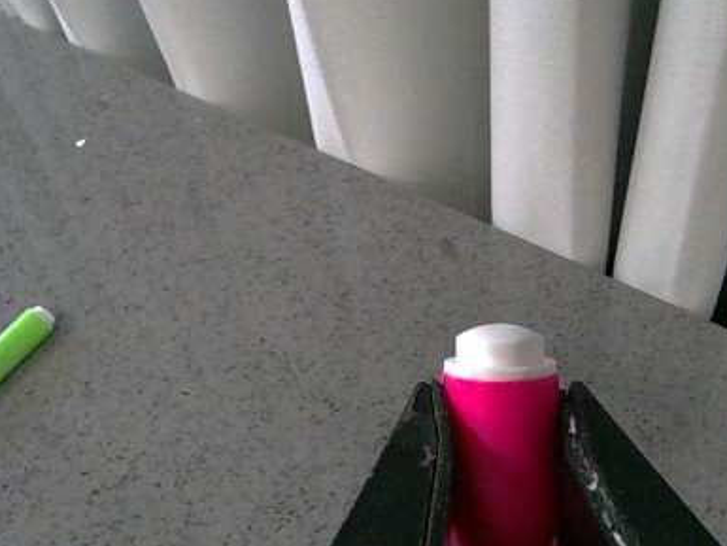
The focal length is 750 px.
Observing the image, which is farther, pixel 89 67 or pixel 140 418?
pixel 89 67

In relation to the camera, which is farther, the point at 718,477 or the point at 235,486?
the point at 235,486

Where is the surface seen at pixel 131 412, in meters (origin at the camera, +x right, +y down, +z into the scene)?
(-0.107, 0.064, 0.359)

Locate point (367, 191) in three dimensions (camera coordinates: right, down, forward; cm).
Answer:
(0.3, -4.8, 44.2)

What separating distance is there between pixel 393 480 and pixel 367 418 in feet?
0.86

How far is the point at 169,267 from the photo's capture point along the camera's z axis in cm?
42.0

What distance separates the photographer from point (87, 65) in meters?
0.58

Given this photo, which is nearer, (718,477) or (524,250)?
(718,477)

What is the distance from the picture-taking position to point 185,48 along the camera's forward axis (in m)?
0.49

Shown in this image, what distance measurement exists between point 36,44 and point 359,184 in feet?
1.12

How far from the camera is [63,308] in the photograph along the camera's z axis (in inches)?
16.18

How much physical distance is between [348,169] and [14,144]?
24.0 cm

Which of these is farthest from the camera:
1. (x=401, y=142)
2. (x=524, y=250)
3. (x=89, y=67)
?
(x=89, y=67)

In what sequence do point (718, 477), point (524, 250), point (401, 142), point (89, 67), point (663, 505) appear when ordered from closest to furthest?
point (663, 505) → point (718, 477) → point (524, 250) → point (401, 142) → point (89, 67)

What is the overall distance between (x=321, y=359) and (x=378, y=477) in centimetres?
28.5

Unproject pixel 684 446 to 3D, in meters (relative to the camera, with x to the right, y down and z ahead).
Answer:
(0.134, 0.073, 0.309)

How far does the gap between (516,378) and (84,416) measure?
31.4cm

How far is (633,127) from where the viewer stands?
0.32m

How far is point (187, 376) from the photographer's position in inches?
14.46

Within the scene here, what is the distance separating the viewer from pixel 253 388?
0.36 metres

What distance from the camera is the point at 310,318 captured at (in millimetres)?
381

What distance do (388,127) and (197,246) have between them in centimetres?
12.6

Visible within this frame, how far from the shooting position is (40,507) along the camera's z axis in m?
0.33
